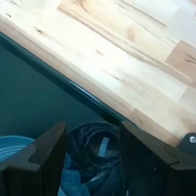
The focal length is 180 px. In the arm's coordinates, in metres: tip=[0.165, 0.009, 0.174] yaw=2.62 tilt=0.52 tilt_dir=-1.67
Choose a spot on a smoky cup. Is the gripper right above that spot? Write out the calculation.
Smoky cup: pixel (96, 149)
Spot straight below the gripper: (107, 123)
Gap right in the image: about -0.018 m
Gap up in the image: about -0.044 m
Image right, in the arm's axes = (cos(yaw), sin(yaw)) = (cos(2.62), sin(2.62)) = (-0.867, 0.498)
Image up, in the arm's axes = (-sin(yaw), cos(yaw)) = (-0.498, -0.867)
Move = gap right * image right + gap up * image up = -0.018 * (-0.867, 0.498) + (-0.044) * (-0.498, -0.867) = (0.038, 0.029) m
Target = tip + move = (0.165, 0.009) + (0.038, 0.029) = (0.203, 0.038) m
Length of the move = sqrt(0.038^2 + 0.029^2) = 0.048 m
Lined up (within 0.02 m)? 0.048 >= 0.02, so no
